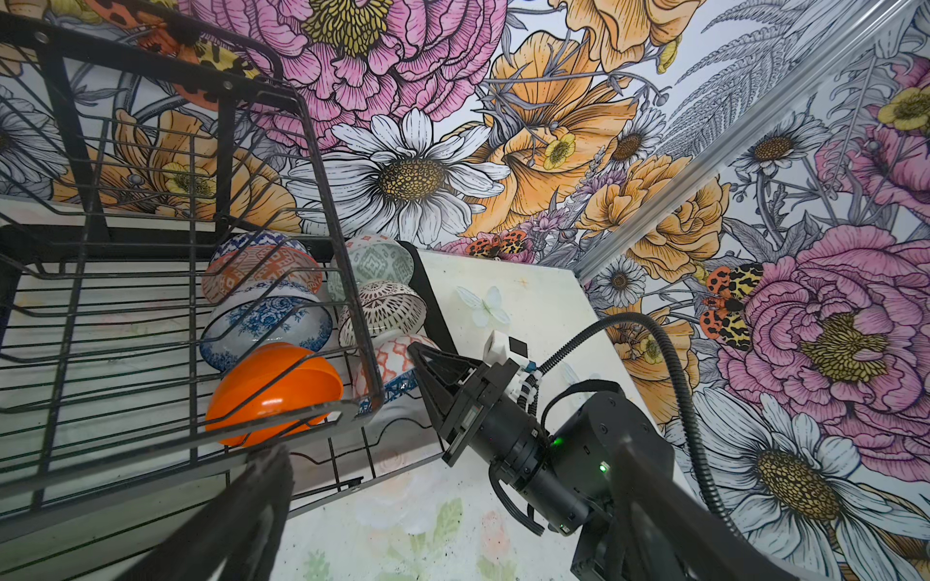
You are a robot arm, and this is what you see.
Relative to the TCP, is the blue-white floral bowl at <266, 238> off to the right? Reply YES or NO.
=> NO
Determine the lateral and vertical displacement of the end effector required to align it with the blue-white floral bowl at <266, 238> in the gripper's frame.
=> left: 0.193 m; down: 0.027 m
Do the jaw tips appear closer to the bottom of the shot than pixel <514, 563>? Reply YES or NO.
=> NO
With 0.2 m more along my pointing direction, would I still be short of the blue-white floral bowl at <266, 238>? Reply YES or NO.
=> YES
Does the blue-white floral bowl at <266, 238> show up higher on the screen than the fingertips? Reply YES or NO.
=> YES
